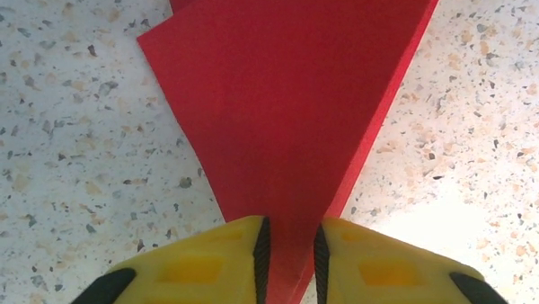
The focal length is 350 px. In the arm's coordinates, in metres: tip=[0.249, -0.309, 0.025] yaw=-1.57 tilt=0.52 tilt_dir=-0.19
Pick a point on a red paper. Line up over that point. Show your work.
Red paper: pixel (280, 68)
Where the gripper would land: (290, 227)
Gap right in the picture ~ -0.003 m
Gap up in the picture ~ 0.045 m
Picture right, in the arm's axes = (cos(yaw), sin(yaw)) = (cos(-1.57), sin(-1.57)) = (0.001, -1.000)
Picture up, in the arm's axes = (-sin(yaw), cos(yaw)) = (1.000, 0.001)
Move = gap right * picture right + gap up * picture up = -0.003 * (0.001, -1.000) + 0.045 * (1.000, 0.001) = (0.045, 0.003) m
Target = tip + move = (0.249, -0.309) + (0.045, 0.003) = (0.294, -0.306) m
Length of the move = sqrt(0.045**2 + 0.003**2) = 0.045 m
Lined up to begin with (within 0.02 m)? 0.045 >= 0.02, so no
